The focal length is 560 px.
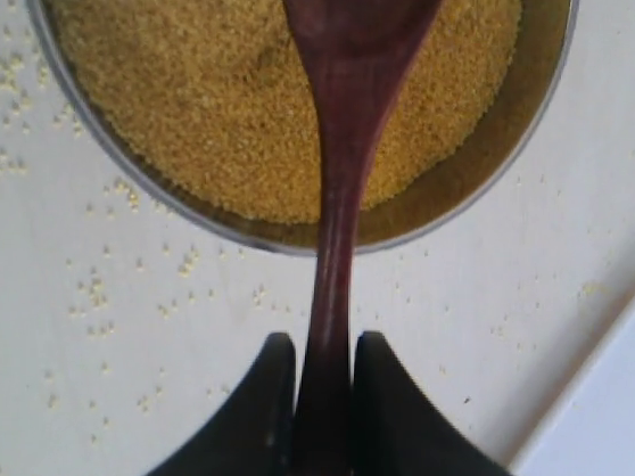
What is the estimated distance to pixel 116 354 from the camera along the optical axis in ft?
0.624

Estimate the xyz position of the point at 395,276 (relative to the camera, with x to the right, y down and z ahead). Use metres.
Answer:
(0.033, 0.016, 0.235)

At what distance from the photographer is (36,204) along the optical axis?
168mm

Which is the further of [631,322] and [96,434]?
[631,322]

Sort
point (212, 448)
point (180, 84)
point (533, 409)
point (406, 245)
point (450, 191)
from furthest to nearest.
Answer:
point (533, 409), point (406, 245), point (450, 191), point (180, 84), point (212, 448)

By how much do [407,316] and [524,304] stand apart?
0.225 feet

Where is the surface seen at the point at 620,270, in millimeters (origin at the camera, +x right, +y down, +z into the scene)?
(163, 17, 301)

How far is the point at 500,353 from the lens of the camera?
0.273 metres

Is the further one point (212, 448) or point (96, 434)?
point (96, 434)

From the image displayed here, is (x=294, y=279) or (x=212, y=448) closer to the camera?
(x=212, y=448)

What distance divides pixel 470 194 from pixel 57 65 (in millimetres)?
107

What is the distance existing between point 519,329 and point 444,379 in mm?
48

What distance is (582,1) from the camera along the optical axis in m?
0.248

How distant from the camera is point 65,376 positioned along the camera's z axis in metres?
0.185

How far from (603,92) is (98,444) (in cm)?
26.3

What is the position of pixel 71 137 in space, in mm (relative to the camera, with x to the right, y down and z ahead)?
(-73, -30, 168)

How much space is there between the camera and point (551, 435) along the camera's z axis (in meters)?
0.300

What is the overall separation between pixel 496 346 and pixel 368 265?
89mm

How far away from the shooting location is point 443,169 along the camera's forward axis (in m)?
0.169

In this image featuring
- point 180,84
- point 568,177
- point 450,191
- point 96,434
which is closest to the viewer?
point 180,84

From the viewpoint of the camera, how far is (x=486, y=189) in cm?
15.8

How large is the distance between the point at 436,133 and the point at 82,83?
99mm

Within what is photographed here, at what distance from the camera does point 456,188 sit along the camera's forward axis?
161 mm
